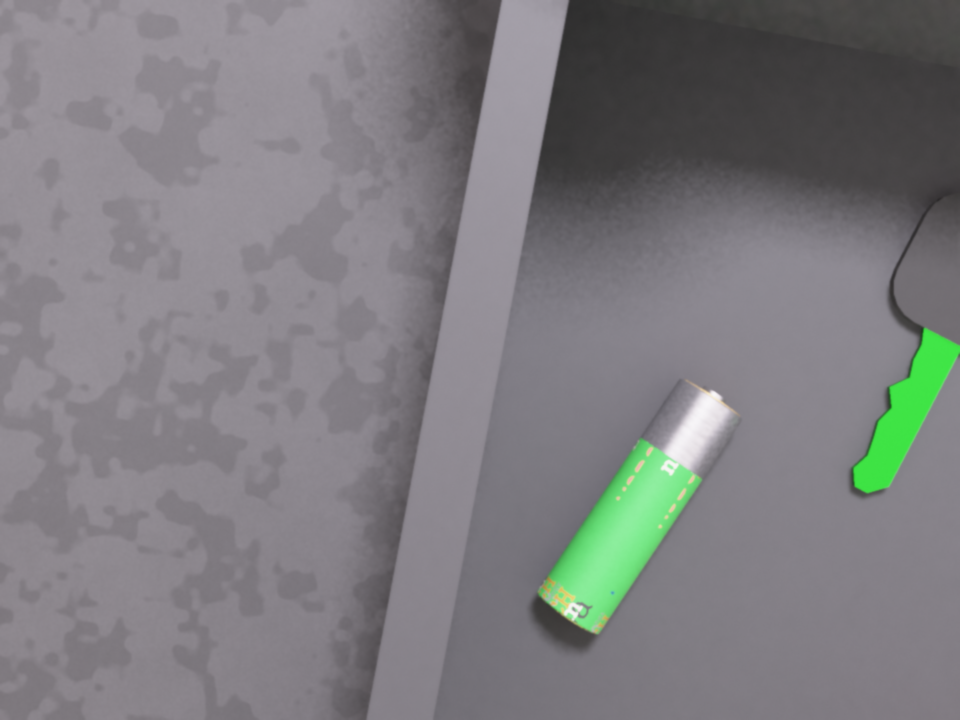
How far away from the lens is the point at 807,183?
0.35 metres

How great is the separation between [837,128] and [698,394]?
61mm

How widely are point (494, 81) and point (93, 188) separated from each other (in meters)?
0.11

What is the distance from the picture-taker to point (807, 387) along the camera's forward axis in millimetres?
349

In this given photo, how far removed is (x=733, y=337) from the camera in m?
0.35

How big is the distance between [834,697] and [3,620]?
16.4 centimetres

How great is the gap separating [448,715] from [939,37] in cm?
15.9

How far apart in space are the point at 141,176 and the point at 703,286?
113 mm

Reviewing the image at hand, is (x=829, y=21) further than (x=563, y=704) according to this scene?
No

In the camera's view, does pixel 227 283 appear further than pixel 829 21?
Yes

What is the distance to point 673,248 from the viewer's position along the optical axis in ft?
1.14

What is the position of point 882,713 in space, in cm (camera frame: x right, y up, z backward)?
(7.9, -6.9, -35.0)

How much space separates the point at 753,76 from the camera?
34.8 cm

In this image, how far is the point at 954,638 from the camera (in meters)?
0.35

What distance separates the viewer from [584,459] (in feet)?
1.15

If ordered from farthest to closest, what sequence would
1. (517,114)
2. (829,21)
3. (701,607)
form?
(701,607)
(829,21)
(517,114)

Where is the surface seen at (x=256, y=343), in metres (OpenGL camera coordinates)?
(-0.044, 0.003, -0.352)

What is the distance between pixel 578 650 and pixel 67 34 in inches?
6.20

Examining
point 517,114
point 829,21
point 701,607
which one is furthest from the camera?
point 701,607

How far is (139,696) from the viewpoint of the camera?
0.35 meters

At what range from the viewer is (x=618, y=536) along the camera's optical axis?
0.34m

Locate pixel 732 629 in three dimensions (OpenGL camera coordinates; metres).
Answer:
(0.049, -0.053, -0.349)
